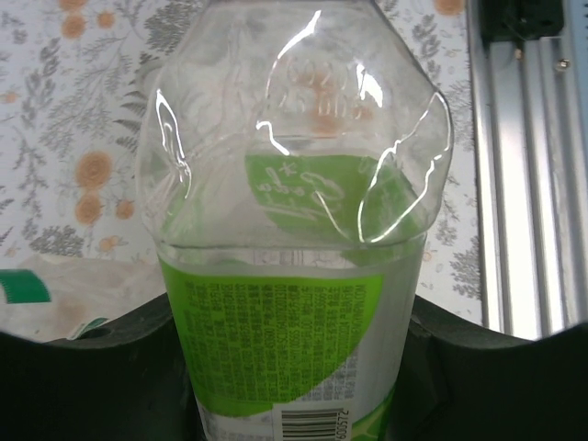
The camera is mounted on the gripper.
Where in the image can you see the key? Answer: I can't find the key in this picture.
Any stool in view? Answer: no
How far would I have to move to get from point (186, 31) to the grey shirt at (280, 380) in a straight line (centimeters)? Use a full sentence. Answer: This photo doesn't show any grey shirt.
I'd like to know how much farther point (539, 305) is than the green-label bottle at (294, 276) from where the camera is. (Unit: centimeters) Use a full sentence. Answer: From the viewpoint, point (539, 305) is farther than the green-label bottle at (294, 276) by approximately 23.7 cm.
